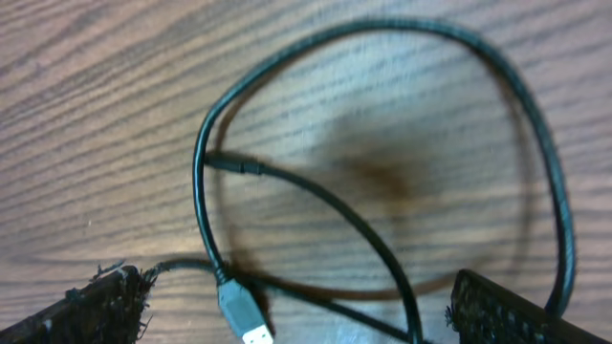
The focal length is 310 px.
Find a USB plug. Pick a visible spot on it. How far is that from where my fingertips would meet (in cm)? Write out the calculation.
Where the fingertips would meet: pixel (302, 284), depth ≈ 9.5 cm
USB plug: pixel (239, 306), depth ≈ 14.3 cm
Ahead = object depth - fingertip depth = 14.3 - 9.5 = 4.8 cm
Right of the fingertips ≈ -2.9 cm
Down from the fingertips ≈ 2.8 cm
Total distance = √(ahead² + right² + down²) = √(4.8² + (-2.9)² + 2.8²) = 6.3 cm
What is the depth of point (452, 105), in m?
0.13
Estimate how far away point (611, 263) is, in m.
0.12
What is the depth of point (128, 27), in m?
0.15
